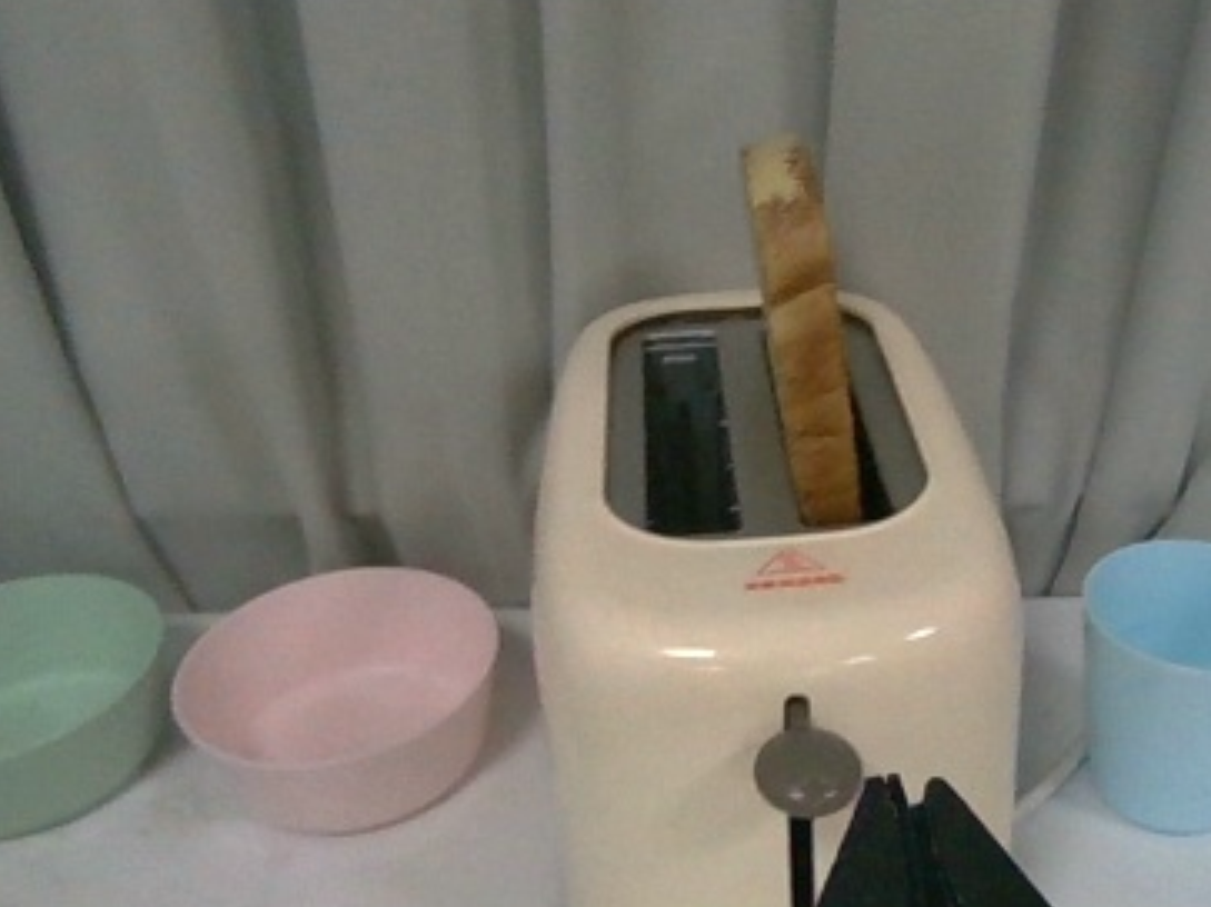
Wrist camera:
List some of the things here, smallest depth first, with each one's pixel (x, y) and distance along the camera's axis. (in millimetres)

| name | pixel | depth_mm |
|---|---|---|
| bread slice | [782, 181] | 365 |
| pink bowl | [341, 701] | 540 |

